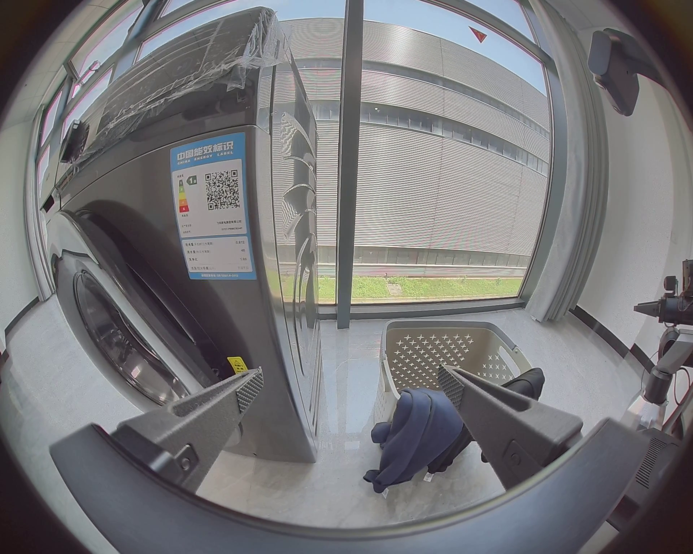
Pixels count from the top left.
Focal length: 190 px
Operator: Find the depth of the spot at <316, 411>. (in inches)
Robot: Approximately 17.7 in.
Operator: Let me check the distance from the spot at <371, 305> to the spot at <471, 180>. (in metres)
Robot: I get 0.917 m.
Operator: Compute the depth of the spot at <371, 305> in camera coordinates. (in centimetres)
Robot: Maybe 110.6 cm.
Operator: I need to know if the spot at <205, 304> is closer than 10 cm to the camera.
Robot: No
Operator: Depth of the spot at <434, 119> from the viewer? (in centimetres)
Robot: About 69.5 cm.
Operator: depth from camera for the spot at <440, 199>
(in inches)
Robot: Roughly 34.6 in.
